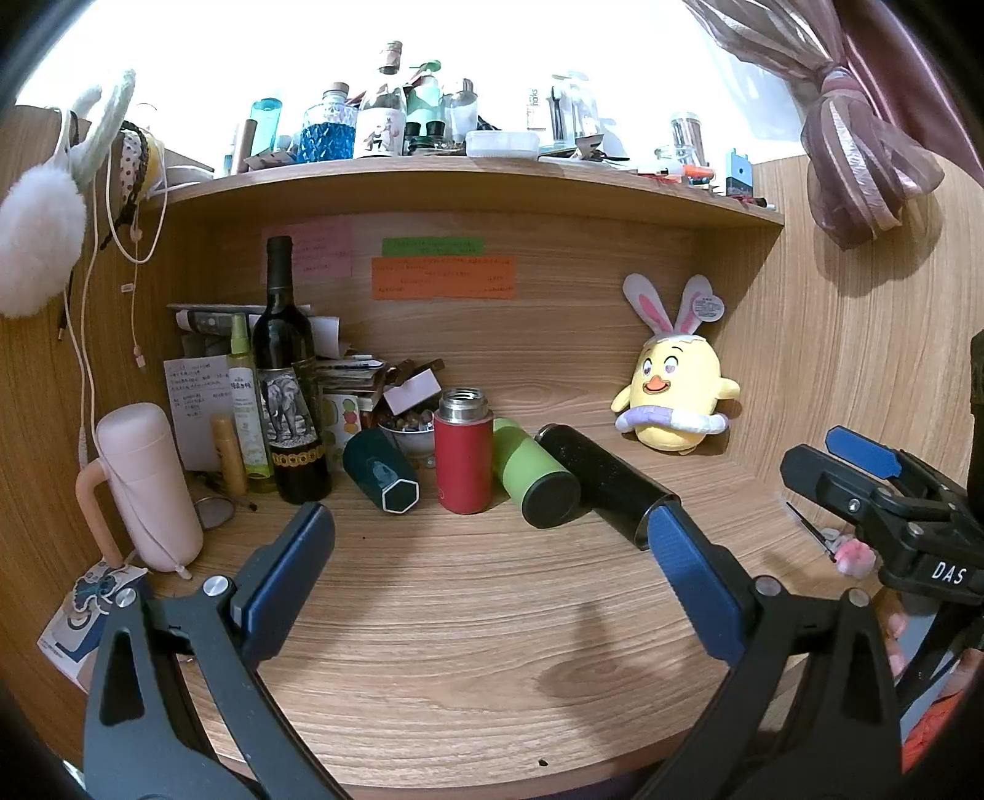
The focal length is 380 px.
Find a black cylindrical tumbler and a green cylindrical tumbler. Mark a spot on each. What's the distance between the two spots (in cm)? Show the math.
Black cylindrical tumbler: pixel (606, 485), depth ≈ 36.4 cm
Green cylindrical tumbler: pixel (534, 473), depth ≈ 37.1 cm
Gap in the image plane ≈ 7.5 cm
Depth gap = 37.1 - 36.4 = 0.7 cm
Straight-line distance = √(gap in the image plane² + depth gap²) = √(7.5² + 0.7²) = 7.5 cm
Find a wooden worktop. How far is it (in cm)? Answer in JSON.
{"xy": [467, 647], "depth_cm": 23.4}
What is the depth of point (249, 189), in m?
0.270
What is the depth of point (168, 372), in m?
0.333
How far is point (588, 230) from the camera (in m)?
0.539
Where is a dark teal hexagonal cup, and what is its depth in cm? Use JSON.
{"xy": [382, 476], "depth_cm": 37.8}
